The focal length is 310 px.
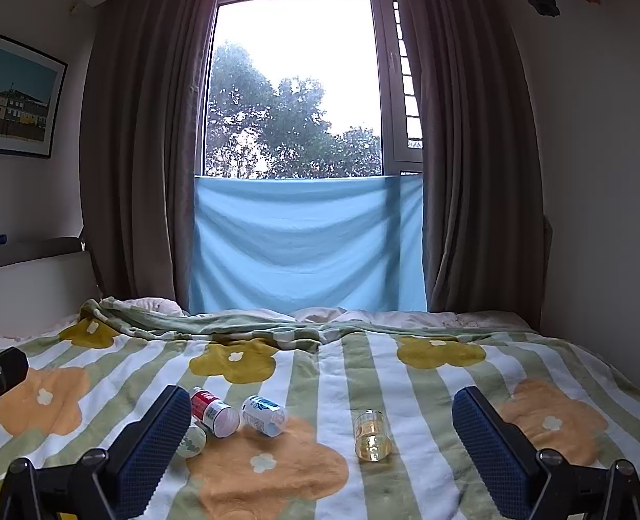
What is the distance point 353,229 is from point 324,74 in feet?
2.595

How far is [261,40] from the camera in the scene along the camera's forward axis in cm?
130.8

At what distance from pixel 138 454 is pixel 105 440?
1.897 ft

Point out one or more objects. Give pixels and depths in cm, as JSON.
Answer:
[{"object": "blue cloth", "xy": [309, 243], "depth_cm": 137.8}]

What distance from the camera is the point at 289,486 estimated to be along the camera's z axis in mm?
370

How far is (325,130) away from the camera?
138.1 cm

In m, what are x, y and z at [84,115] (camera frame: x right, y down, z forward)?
(-1.127, -0.753, 1.090)

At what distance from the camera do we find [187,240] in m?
1.266

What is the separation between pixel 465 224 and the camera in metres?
1.156

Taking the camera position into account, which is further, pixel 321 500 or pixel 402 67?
pixel 402 67

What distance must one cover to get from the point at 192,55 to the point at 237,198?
2.395 ft

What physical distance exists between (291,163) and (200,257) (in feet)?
1.970

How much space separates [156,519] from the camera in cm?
27.0

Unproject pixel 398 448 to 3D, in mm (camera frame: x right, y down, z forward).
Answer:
(137, 319, 456)

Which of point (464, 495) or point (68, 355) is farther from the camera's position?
point (68, 355)

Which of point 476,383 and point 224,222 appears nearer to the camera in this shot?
point 476,383

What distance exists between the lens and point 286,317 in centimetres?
105.3

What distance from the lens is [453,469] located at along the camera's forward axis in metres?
0.372
